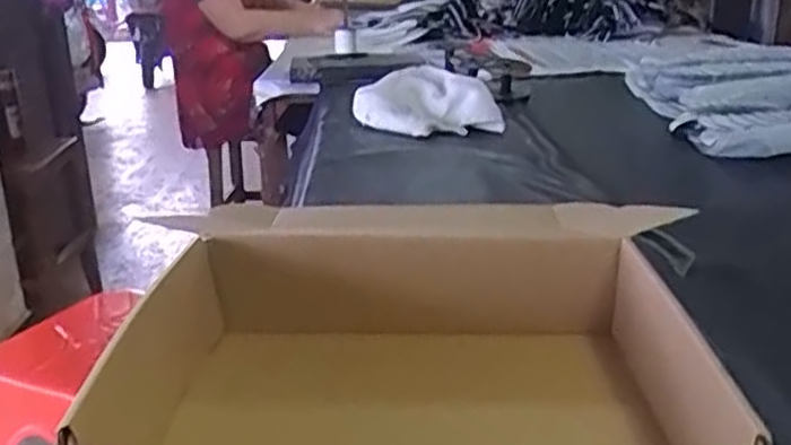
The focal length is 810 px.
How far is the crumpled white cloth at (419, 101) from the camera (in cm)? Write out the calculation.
Edge pixels: (351, 108), (500, 108)
True size ≈ 25.0 cm
Apparent size = 500 - 351 = 149 px
Depth = focal length · true size / apparent size = 810 · 25.0 / 149 = 135.9 cm
